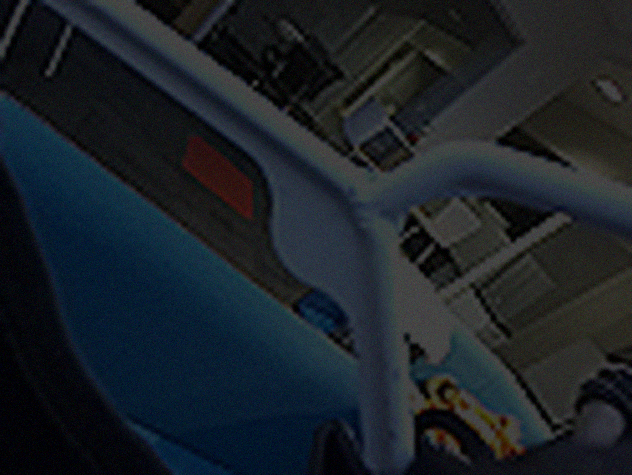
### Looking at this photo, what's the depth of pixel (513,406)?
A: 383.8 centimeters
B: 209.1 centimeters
B

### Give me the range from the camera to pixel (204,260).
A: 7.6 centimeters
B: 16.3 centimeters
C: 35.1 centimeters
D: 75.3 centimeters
D

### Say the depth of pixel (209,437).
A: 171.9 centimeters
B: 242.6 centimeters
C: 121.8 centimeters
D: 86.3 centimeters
D

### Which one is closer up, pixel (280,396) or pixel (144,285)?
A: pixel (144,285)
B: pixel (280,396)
A

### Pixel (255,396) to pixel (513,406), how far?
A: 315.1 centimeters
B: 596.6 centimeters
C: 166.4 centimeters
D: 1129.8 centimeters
C

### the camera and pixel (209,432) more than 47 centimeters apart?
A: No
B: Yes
B

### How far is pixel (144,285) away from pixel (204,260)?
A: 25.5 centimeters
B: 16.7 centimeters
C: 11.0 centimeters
C

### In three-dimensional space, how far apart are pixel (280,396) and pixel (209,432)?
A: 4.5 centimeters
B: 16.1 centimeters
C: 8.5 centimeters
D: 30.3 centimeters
B

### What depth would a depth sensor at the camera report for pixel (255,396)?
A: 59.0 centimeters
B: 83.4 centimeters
B

